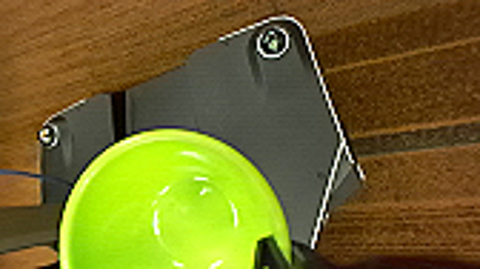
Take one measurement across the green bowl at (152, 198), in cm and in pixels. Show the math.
Physical size ≈ 11.7 cm
Opposite edges: (70, 198), (275, 198)
Apparent size = 275 - 70 = 205 px
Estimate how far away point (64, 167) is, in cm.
57.0
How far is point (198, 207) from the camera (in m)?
0.167
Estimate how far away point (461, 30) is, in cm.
58.2
